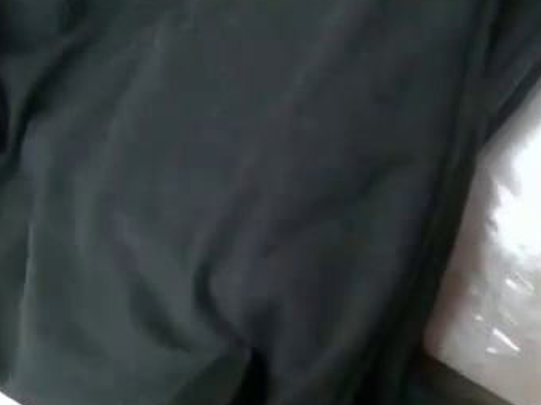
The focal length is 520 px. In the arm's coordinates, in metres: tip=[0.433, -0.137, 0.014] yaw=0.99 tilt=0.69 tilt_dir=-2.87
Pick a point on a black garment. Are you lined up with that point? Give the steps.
Black garment: pixel (194, 148)
Spot straight below the gripper: (320, 367)
Offset right in the image ≈ -0.023 m
Offset up in the image ≈ 0.046 m
Image right, in the arm's axes = (cos(yaw), sin(yaw)) = (cos(0.99), sin(0.99)) = (0.549, 0.836)
Image up, in the arm's axes = (-sin(yaw), cos(yaw)) = (-0.836, 0.549)
Move = offset right × image right + offset up × image up = -0.023 × (0.549, 0.836) + 0.046 × (-0.836, 0.549) = (-0.051, 0.006) m
Target = tip + move = (0.433, -0.137) + (-0.051, 0.006) = (0.382, -0.131) m
Length of the move = √((-0.051)² + 0.006²) = 0.051 m
Lined up (within 0.02 m)? 0.051 ≥ 0.02, so no
